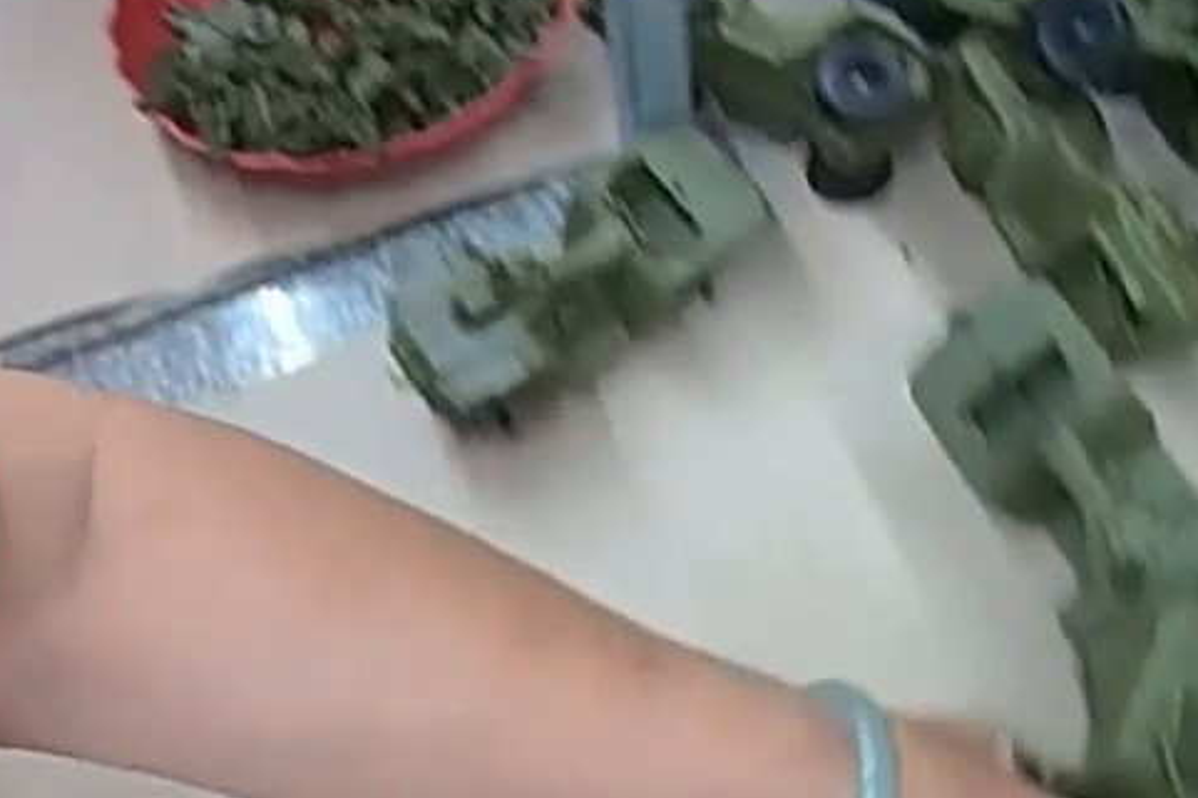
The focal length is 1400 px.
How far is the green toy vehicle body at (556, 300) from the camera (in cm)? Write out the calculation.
Edge pixels: (405, 381), (749, 175)
True size ≈ 18.3 cm
Apparent size = √((749 − 405)² + (381 − 175)²) = 401 px
Depth = focal length × true size / apparent size = 1400 × 18.3 / 401 = 63.9 cm
